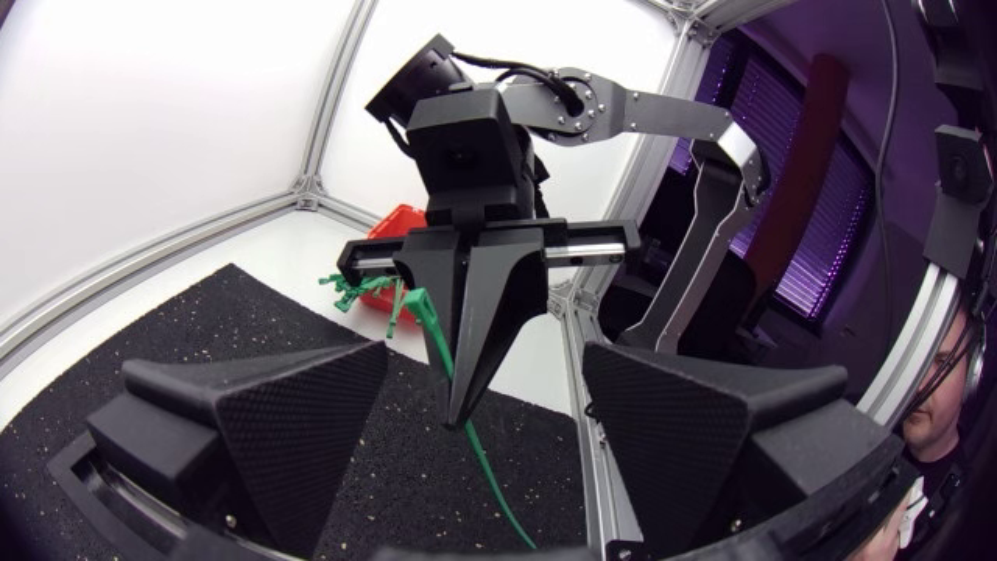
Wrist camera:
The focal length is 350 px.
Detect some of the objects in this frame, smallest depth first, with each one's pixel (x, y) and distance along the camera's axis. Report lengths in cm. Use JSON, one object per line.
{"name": "black speckled mat", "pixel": [410, 482], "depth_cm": 29.1}
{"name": "red plastic bin", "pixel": [401, 220], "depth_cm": 67.4}

